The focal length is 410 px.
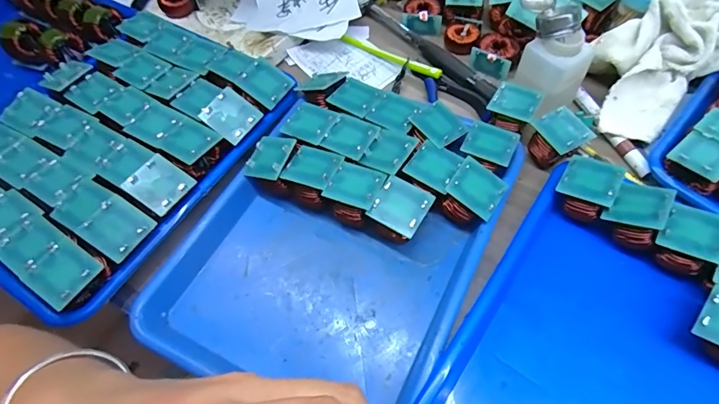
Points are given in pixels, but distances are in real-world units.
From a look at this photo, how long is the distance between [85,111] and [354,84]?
0.936ft

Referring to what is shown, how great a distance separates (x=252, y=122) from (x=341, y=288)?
19.7 centimetres

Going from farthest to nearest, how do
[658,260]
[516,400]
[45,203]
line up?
[45,203] > [658,260] > [516,400]

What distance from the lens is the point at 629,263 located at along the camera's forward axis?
361 mm

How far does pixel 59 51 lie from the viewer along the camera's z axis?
0.525 metres

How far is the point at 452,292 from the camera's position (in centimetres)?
35.8

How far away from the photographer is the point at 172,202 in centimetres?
38.8

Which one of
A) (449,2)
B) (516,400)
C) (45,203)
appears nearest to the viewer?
(516,400)

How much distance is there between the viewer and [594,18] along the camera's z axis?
49.4 centimetres

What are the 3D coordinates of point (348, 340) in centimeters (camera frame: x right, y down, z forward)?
(-0.9, 11.8, 34.8)

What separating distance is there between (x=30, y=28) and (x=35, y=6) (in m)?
0.080

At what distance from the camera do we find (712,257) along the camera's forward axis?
309 mm

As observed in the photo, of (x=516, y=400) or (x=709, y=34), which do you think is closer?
(x=516, y=400)

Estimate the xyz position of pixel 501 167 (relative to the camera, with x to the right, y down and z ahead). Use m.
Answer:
(0.135, -0.033, 0.379)

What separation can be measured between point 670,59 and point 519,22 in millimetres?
168

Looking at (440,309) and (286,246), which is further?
(286,246)

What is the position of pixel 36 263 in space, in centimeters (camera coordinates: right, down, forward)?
(-26.7, 5.2, 35.6)

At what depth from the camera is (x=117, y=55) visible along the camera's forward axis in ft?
1.635

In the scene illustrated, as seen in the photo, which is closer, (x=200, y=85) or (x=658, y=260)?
(x=658, y=260)

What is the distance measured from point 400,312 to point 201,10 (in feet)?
1.572

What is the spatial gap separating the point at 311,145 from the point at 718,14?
45.3 cm

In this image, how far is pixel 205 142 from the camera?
0.413m

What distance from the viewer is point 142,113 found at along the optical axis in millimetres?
441
